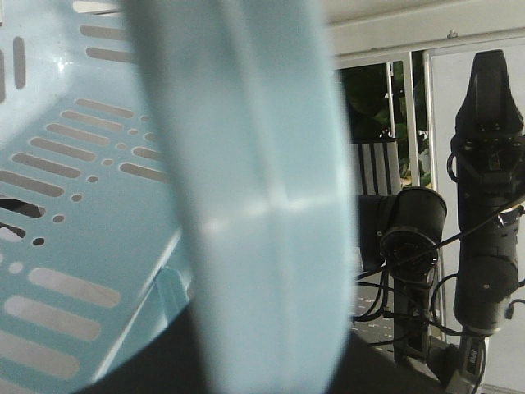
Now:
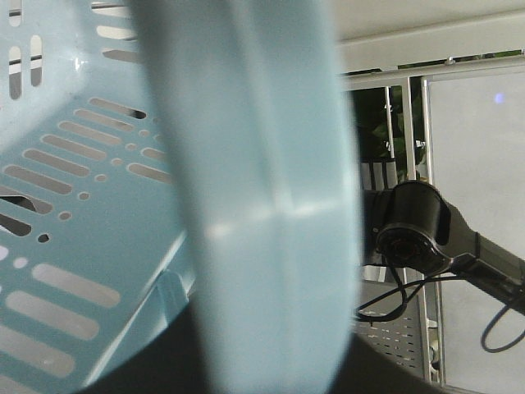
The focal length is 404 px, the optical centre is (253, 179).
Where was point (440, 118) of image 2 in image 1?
[443, 96]
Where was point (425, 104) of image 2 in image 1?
[428, 82]
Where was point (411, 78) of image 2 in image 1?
[413, 52]
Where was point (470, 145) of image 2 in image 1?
hidden
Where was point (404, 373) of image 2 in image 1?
on the gripper
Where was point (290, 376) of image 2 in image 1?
moved
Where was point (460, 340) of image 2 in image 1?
hidden
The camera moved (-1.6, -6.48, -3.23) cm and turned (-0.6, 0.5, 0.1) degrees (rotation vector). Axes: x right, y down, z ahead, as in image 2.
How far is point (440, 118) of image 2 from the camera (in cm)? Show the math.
Same point in image 1: (443, 96)
Lens distortion: small
Corrected for the turn = (443, 96) rotated by (0.6, -0.5, -0.1) degrees = (439, 92)
Parallax in y = 92 - 118 = -26 px
Pixels from centre = 92 - 179 = -87 px
Depth = (focal length · move down - pixels from centre · move ahead) / parallax = (404 · (-6.48) - (-87) · (-3.23)) / (-26) = (-2617.92 - 281.01) / (-26) = -2898.93 / (-26) = 111.5 cm
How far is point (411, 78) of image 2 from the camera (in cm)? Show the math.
Same point in image 1: (413, 52)
Lens distortion: small
Corrected for the turn = (413, 52) rotated by (0.6, -0.5, -0.1) degrees = (409, 48)
Parallax in y = 48 - 78 = -30 px
Pixels from centre = 48 - 179 = -131 px
Depth = (focal length · move down - pixels from centre · move ahead) / parallax = (404 · (-6.48) - (-131) · (-3.23)) / (-30) = (-2617.92 - 423.13) / (-30) = -3041.05 / (-30) = 101.4 cm
